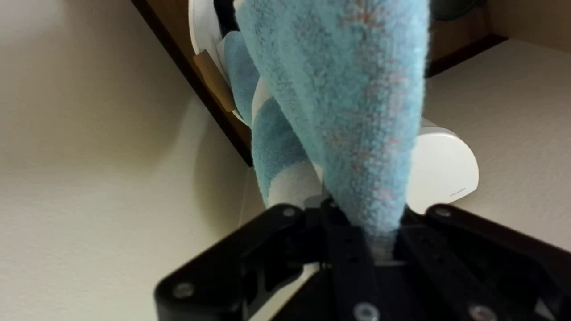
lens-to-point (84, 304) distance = 51.0 centimeters
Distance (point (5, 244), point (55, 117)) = 27.3 centimeters
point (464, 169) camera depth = 69.1 centimeters
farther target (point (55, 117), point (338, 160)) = point (55, 117)
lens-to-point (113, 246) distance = 61.2 centimeters
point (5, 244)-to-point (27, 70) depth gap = 17.1 centimeters
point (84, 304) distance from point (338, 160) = 56.1 centimeters
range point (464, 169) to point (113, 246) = 71.6 centimeters
